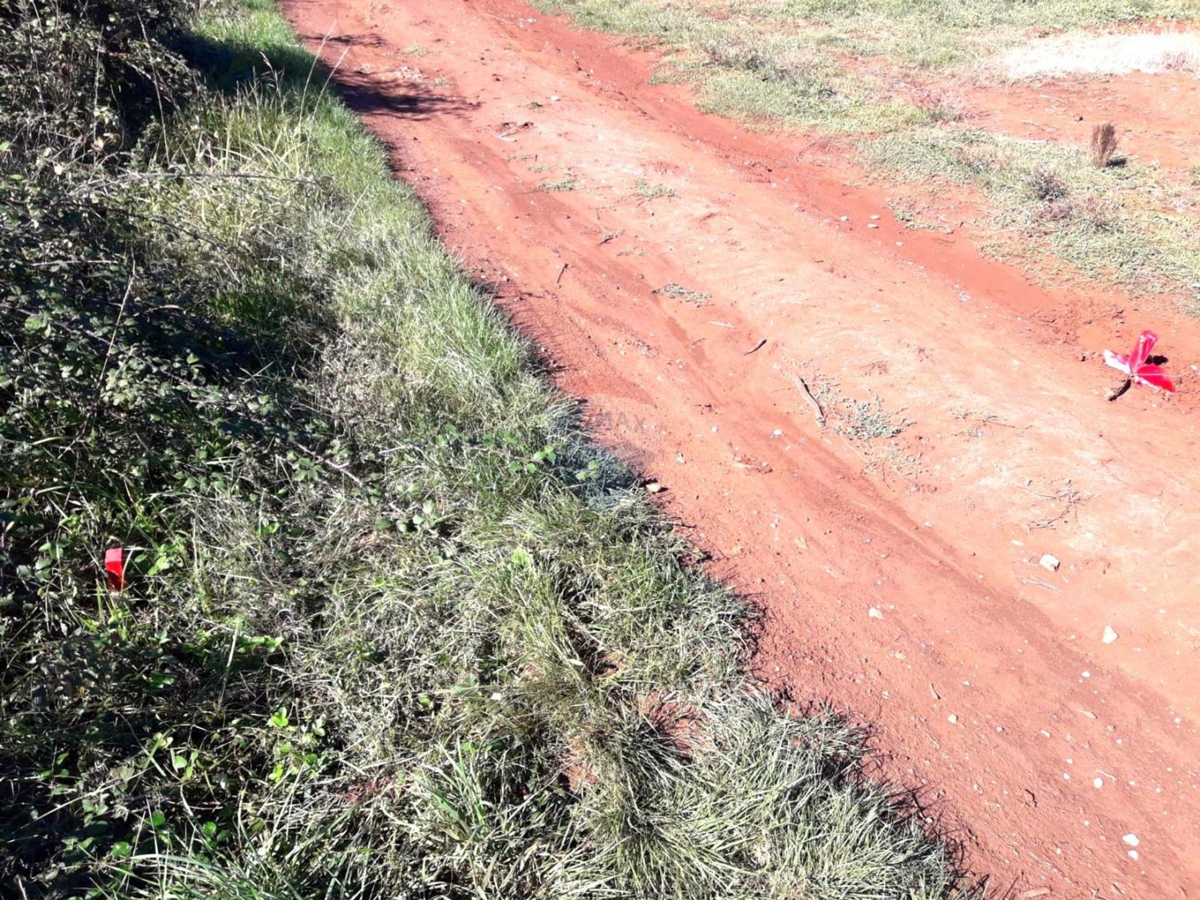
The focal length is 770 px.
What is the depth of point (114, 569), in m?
2.697
